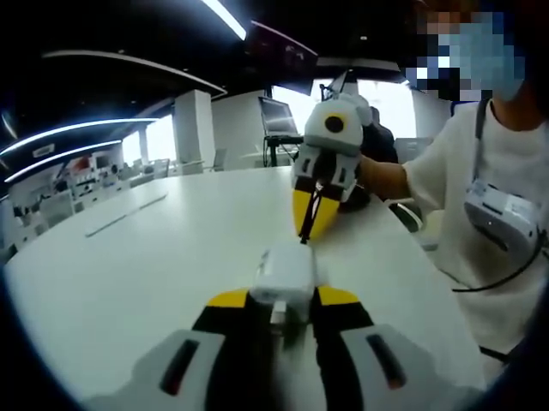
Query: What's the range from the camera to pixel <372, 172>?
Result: 30.9 cm
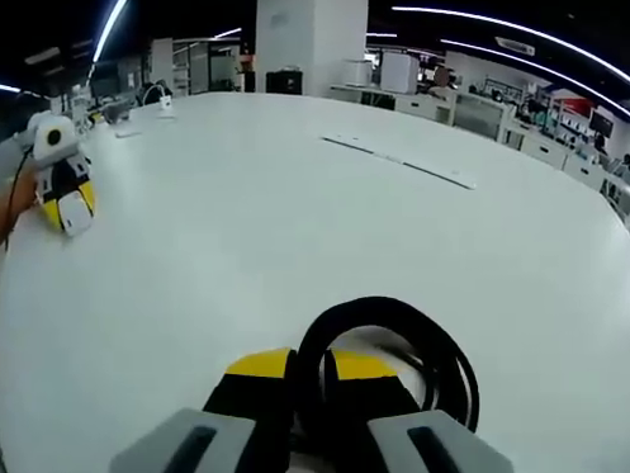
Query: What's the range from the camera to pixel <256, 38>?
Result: 275.9 cm
